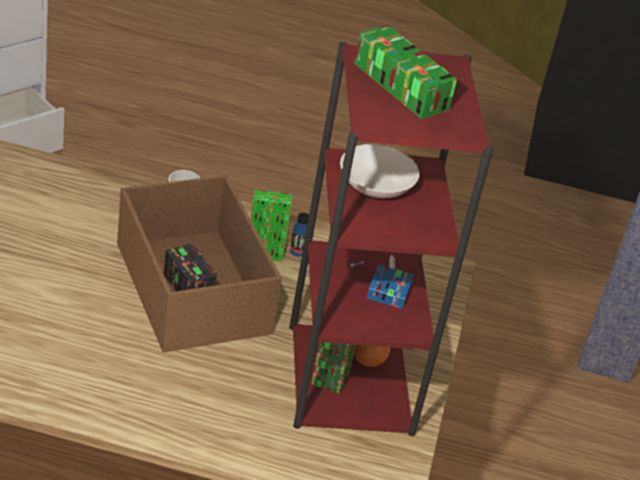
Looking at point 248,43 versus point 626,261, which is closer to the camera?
point 626,261

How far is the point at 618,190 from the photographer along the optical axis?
482.0 centimetres

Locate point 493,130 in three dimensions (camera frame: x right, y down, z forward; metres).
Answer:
(0.634, -0.400, 5.065)

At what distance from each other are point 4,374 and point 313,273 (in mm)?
689

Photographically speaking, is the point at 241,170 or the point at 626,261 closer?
the point at 626,261

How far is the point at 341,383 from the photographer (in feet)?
9.82

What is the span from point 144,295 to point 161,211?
248 mm

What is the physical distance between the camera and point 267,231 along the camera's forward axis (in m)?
3.29

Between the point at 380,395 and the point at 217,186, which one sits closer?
the point at 380,395

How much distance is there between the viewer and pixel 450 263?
343.5 cm

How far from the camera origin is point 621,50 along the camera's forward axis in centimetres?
449.7

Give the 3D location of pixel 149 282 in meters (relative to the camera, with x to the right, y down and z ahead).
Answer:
(-0.379, 0.094, 3.076)

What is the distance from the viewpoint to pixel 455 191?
15.552 feet

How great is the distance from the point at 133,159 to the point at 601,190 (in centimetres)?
162.2

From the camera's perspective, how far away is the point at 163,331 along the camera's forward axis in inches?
118.89

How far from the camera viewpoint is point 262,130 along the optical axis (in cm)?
485.5

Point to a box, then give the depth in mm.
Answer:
[405, 71], 2528 mm

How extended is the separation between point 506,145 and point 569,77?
475 millimetres
